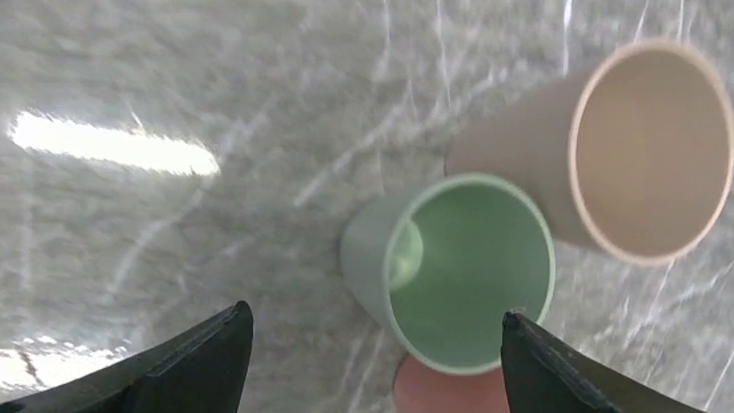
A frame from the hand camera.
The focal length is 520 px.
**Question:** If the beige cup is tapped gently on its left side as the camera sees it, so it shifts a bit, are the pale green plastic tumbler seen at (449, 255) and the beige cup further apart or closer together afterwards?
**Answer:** Further apart.

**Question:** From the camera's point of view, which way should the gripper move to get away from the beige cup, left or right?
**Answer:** Left.

